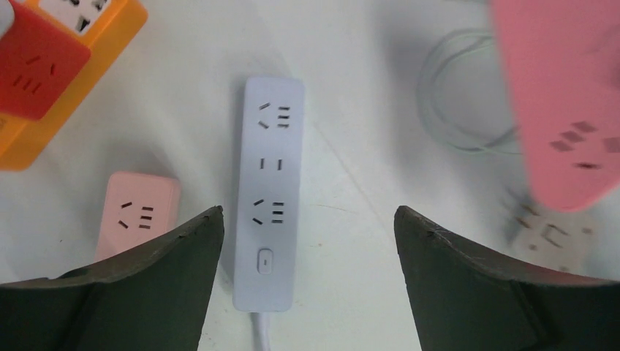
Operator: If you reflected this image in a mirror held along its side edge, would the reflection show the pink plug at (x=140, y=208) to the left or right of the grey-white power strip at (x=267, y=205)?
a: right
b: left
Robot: a
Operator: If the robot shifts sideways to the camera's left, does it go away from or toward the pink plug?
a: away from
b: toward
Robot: b
